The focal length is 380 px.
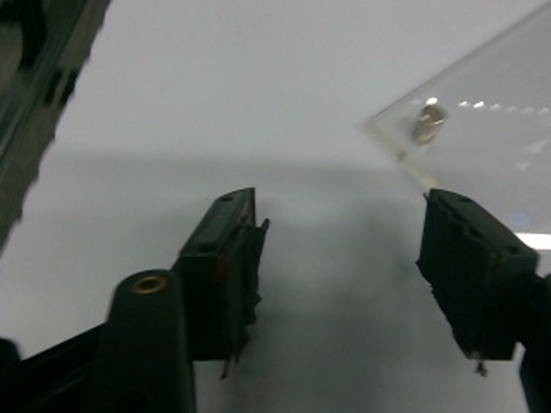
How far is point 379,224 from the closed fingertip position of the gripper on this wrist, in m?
0.021

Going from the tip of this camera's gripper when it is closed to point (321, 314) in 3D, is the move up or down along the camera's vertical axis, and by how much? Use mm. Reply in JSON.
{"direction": "down", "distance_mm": 30}

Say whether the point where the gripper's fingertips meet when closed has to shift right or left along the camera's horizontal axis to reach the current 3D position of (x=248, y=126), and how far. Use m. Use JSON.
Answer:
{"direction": "left", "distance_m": 0.029}

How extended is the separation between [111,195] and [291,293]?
0.233 feet

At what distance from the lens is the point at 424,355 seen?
0.105 metres

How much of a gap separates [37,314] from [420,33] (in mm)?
183

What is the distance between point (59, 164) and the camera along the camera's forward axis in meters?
0.141

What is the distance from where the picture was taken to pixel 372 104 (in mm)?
147

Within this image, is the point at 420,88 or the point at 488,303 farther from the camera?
the point at 420,88

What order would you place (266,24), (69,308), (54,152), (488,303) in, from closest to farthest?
(488,303) < (69,308) < (54,152) < (266,24)

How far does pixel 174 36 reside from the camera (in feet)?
0.553

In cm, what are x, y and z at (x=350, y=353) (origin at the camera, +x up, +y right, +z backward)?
(-4.3, 2.2, -10.7)

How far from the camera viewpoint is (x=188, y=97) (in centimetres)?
15.0

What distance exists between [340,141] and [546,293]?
0.301 ft

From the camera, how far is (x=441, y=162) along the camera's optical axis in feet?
0.436

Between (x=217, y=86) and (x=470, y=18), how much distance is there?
0.405 ft

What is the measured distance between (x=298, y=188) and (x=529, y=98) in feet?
0.346

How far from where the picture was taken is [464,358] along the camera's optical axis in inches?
4.09

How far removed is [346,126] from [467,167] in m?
0.047

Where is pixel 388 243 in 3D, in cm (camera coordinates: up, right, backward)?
(-1.2, 3.7, -12.0)

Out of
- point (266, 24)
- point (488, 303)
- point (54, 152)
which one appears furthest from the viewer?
point (266, 24)

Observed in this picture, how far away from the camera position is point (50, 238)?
128 mm

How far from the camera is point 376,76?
0.502 feet

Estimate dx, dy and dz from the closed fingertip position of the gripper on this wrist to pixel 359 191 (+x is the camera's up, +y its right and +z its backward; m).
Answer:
(0.007, 0.010, -0.018)

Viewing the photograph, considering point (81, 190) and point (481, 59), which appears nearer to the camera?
point (81, 190)

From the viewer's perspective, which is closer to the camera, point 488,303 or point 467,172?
point 488,303

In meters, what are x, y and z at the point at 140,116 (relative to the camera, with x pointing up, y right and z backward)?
(0.035, -0.052, -0.149)
